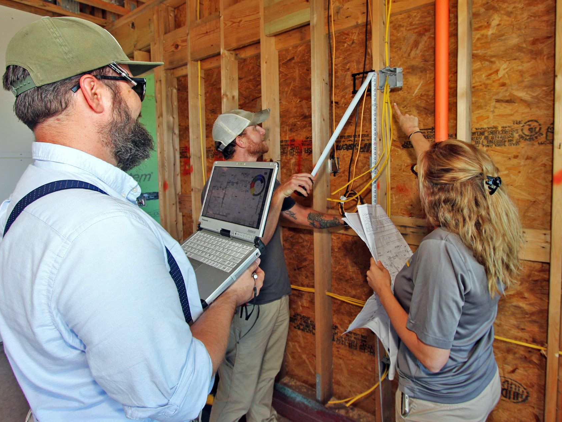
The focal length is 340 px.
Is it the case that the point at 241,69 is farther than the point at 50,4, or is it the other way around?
the point at 50,4

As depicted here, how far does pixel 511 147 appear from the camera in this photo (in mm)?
1552

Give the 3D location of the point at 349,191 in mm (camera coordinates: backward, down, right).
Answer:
(-1975, -111, 389)

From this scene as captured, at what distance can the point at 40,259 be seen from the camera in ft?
1.95

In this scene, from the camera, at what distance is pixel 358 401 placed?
2.11m

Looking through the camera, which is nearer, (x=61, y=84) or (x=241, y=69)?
(x=61, y=84)

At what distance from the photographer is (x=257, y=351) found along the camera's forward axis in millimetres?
1971

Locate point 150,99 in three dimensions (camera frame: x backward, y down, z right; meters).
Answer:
(-3.23, -1.06, -1.24)

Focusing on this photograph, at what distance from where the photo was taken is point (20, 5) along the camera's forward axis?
3.23 metres

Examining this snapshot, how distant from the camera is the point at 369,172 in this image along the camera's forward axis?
1899 mm

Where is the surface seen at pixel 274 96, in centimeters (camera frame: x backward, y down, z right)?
(-227, -76, -4)

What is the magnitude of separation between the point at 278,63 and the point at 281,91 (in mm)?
185

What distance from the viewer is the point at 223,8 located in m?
2.39

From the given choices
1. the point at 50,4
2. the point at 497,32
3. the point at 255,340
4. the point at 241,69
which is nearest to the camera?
the point at 497,32

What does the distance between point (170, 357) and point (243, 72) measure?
90.0 inches

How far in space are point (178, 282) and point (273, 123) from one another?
1651 millimetres

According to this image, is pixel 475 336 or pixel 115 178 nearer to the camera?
pixel 115 178

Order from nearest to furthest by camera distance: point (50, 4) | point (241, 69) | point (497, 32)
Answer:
point (497, 32) < point (241, 69) < point (50, 4)

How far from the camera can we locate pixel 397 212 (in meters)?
1.88

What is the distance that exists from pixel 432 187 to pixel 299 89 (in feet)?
4.30

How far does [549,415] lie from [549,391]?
0.33ft

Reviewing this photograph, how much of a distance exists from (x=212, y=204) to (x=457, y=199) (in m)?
1.03

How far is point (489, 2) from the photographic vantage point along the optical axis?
5.06 feet
